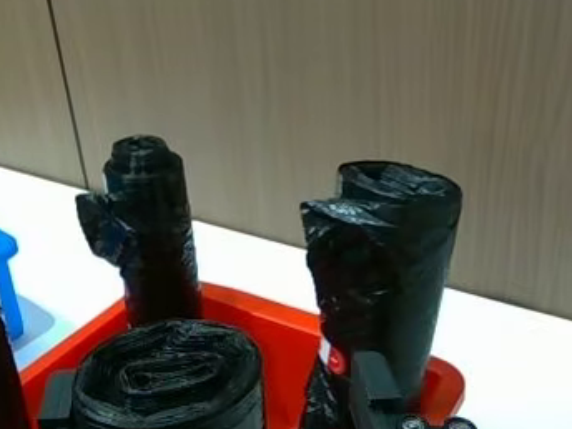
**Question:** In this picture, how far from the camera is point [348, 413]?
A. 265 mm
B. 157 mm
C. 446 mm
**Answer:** A

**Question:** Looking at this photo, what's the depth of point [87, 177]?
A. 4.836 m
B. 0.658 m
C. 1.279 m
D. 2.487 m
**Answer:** B

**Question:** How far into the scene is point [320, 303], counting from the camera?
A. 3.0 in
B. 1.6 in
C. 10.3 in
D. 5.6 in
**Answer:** C

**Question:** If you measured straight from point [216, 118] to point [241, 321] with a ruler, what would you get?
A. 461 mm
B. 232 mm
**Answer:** B

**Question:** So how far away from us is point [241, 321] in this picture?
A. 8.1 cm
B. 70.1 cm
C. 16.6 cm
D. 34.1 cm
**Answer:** D

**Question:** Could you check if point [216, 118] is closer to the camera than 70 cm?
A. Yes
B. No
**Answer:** A

